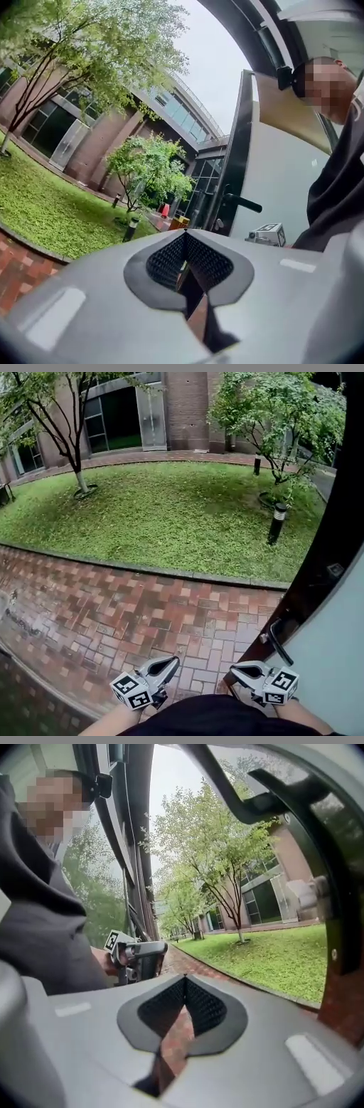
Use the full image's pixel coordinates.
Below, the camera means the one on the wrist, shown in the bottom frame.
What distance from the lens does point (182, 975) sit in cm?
9.7

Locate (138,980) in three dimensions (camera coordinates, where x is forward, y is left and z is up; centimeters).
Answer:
(23.0, 10.4, -12.9)

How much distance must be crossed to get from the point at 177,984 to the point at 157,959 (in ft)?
0.56

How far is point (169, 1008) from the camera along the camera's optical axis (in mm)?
81

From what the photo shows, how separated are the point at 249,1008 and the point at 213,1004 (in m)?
0.03

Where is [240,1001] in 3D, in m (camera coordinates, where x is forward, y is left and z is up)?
(0.056, -0.038, -0.050)

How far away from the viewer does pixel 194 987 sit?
0.280 feet

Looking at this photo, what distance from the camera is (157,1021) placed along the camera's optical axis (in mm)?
69

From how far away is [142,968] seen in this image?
9.30 inches

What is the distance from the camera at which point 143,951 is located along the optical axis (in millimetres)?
236

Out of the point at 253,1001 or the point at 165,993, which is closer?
the point at 253,1001

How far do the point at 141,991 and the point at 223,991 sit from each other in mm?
60

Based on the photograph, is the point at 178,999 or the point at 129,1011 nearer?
the point at 129,1011

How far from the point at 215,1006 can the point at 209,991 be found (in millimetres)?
12

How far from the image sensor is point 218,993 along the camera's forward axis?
6.8 cm

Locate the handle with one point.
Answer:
(269, 797)

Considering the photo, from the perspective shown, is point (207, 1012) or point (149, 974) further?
point (149, 974)

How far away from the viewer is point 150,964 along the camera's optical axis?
0.24 metres
